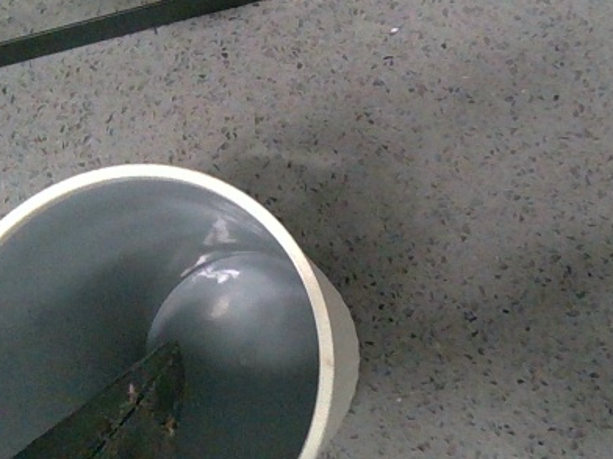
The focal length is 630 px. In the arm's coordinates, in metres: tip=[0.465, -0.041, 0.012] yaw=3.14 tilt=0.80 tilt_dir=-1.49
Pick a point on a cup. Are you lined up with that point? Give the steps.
Cup: at (125, 259)
Going straight down, the gripper lands at: (430, 374)
Error right in the picture ≈ -0.082 m
Error up in the picture ≈ 0.028 m
Picture right, in the arm's axes = (cos(yaw), sin(yaw)) = (cos(3.14), sin(3.14)) = (-1.000, 0.002)
Picture up, in the arm's axes = (-sin(yaw), cos(yaw)) = (-0.002, -1.000)
Move = error right × picture right + error up × picture up = -0.082 × (-1.000, 0.002) + 0.028 × (-0.002, -1.000) = (0.082, -0.028) m
New position = tip + move = (0.465, -0.041) + (0.082, -0.028) = (0.547, -0.069) m
Length of the move = √(0.082² + (-0.028)²) = 0.087 m
Lined up (within 0.02 m)? 0.087 ≥ 0.02, so no
